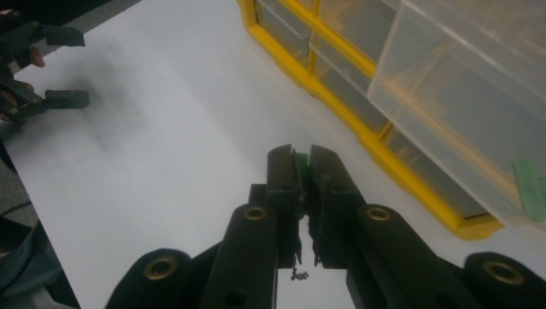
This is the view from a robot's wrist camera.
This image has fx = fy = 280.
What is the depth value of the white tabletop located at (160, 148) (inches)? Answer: Looks like 14.7 inches.
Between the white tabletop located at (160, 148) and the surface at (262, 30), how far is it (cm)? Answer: The distance is about 21.9 centimetres.
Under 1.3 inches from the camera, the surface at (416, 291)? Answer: No.
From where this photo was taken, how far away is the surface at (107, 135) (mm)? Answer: Somewhere near 386 millimetres.
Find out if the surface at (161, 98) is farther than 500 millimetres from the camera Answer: No.
